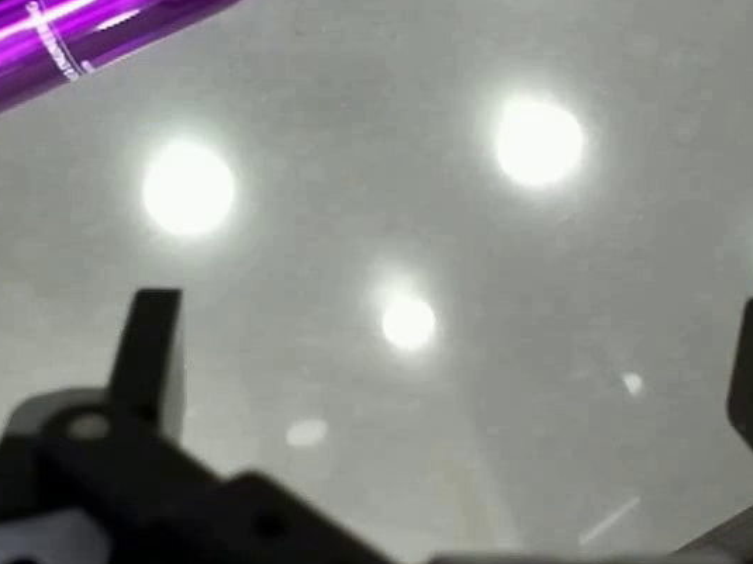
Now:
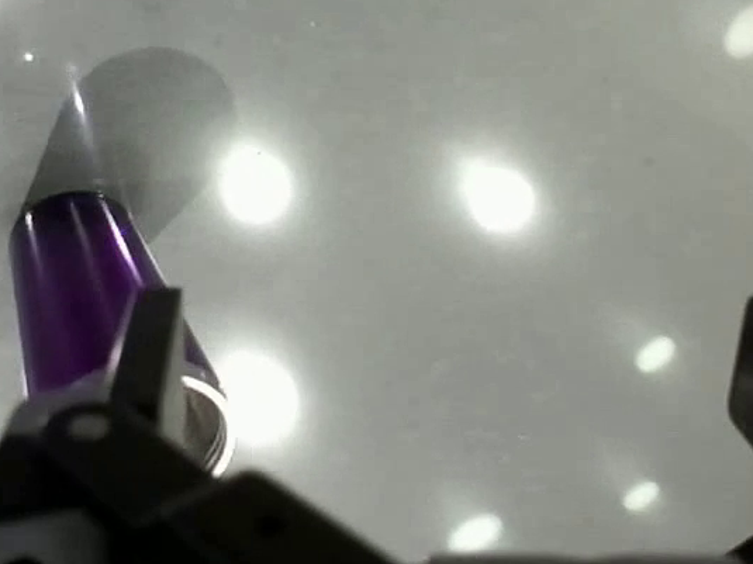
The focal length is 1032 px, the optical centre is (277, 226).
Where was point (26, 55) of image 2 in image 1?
out of view
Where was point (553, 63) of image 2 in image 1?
out of view
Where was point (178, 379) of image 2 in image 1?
on the gripper
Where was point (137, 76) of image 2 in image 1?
out of view
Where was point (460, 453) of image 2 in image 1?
out of view
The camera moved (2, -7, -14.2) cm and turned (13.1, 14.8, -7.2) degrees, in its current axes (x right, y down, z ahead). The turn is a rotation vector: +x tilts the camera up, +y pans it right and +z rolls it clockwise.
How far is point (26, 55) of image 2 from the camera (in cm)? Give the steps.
In image 1: out of view, so can't triangulate
Depth by eye ≈ 48.3 cm
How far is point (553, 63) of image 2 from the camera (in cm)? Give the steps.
In image 1: out of view, so can't triangulate
Depth by eye ≈ 58.1 cm
